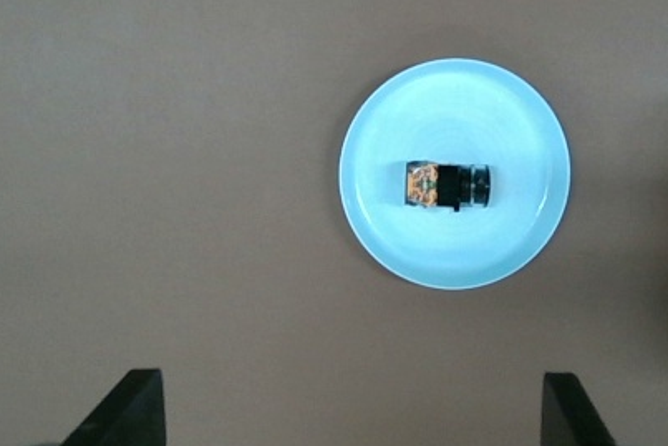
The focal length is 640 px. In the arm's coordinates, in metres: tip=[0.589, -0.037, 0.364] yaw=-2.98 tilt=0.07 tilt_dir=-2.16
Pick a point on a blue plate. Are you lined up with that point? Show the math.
Blue plate: pixel (463, 111)
Spot straight below the gripper: (360, 226)
Gap right in the picture ≈ 0.086 m
Gap up in the picture ≈ 0.090 m
Picture right, in the arm's axes = (cos(yaw), sin(yaw)) = (cos(-2.98), sin(-2.98)) = (-0.987, -0.161)
Picture up, in the arm's axes = (-sin(yaw), cos(yaw)) = (0.161, -0.987)
Move = gap right · picture right + gap up · picture up = 0.086 · (-0.987, -0.161) + 0.090 · (0.161, -0.987) = (-0.070, -0.103) m
Goal = tip + move = (0.589, -0.037) + (-0.070, -0.103) = (0.519, -0.140) m
Distance to move = √((-0.070)² + (-0.103)²) = 0.125 m
Lined up (within 0.02 m)? 0.125 ≥ 0.02, so no
